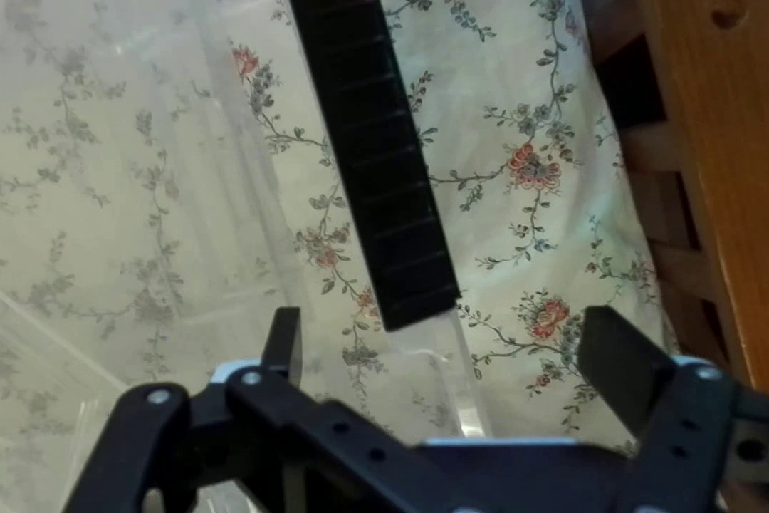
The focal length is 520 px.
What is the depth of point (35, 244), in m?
0.51
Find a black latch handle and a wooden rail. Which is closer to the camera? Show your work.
Black latch handle: at (377, 171), depth ≈ 16.0 cm
Wooden rail: at (726, 178), depth ≈ 34.4 cm
Depths: 16.0 < 34.4
Answer: black latch handle
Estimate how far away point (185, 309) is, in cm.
49.1
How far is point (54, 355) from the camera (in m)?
0.52
